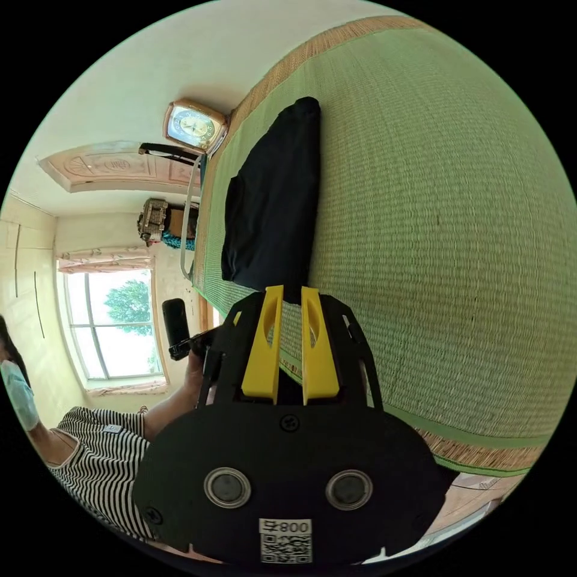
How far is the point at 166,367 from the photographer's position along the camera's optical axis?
8.506 feet

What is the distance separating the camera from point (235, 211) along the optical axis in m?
0.339

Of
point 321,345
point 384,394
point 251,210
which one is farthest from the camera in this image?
point 251,210

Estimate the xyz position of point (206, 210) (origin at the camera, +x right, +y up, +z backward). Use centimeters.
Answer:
(-40.2, 40.6, -72.3)

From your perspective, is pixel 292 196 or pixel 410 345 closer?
pixel 410 345

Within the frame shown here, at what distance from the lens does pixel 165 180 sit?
1272 mm

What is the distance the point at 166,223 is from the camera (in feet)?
5.805

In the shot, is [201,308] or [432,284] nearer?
[432,284]

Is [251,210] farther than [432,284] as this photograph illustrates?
Yes

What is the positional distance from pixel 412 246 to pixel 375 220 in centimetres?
4.3

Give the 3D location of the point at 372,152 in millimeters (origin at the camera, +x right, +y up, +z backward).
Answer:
(91, 151, -131)

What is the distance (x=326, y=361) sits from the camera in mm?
70

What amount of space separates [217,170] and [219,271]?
506 mm

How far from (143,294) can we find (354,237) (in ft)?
11.017

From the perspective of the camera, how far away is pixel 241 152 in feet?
1.353

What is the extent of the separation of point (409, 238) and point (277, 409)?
5.84 inches

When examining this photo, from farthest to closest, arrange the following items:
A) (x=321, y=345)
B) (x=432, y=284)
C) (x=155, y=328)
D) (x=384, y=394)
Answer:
(x=155, y=328) → (x=384, y=394) → (x=432, y=284) → (x=321, y=345)

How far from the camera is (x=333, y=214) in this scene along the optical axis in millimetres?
176

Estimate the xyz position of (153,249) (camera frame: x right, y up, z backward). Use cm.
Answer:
(-220.1, 70.8, -220.3)

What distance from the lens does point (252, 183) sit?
292mm

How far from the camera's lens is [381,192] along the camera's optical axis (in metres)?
0.130

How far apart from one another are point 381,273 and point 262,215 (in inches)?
8.51

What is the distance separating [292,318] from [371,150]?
230mm
